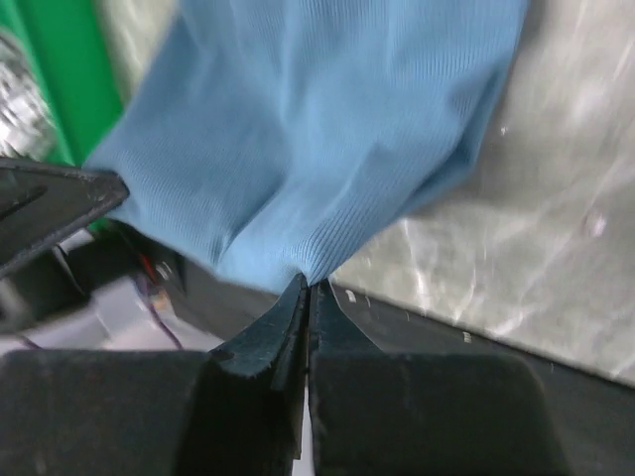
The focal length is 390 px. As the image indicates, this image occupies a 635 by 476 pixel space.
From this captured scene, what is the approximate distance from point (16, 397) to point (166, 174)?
7.10 inches

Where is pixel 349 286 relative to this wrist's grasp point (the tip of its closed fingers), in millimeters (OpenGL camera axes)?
(22, -15, -114)

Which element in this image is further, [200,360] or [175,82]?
[175,82]

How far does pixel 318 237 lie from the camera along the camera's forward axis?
0.463ft

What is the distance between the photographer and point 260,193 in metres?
0.199

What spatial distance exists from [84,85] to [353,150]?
10.67 inches

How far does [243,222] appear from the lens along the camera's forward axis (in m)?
0.190

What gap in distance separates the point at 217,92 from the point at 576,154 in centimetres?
18.2

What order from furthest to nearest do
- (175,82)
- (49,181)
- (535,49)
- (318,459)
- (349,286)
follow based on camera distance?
(349,286) → (175,82) → (49,181) → (535,49) → (318,459)

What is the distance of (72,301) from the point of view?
0.377 meters

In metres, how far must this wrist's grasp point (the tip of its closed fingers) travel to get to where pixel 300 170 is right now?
0.079

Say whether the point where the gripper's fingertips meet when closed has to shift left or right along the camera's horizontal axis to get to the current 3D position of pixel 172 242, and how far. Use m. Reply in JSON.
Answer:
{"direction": "left", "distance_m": 0.072}

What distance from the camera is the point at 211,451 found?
3.7cm

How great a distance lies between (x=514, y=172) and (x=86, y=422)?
6.95 inches

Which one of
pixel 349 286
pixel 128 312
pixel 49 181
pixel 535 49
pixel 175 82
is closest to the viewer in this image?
pixel 535 49

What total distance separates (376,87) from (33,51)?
0.897ft

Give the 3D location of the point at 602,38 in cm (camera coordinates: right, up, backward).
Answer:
(9.6, 6.8, -13.3)

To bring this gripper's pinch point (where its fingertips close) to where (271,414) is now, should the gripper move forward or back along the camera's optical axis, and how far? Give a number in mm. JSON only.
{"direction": "back", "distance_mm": 97}

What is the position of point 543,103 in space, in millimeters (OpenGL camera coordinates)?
(85, 52, -151)

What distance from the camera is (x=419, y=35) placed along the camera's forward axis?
0.518ft

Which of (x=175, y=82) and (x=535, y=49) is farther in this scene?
(x=175, y=82)

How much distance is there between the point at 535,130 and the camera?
157 mm

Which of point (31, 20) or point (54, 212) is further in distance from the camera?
point (31, 20)

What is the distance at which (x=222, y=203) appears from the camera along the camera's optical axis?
0.193 metres

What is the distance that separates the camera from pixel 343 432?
0.030 metres

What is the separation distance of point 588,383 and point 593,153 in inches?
4.38

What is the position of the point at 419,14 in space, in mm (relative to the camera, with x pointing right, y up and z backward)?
(38, 89, -155)
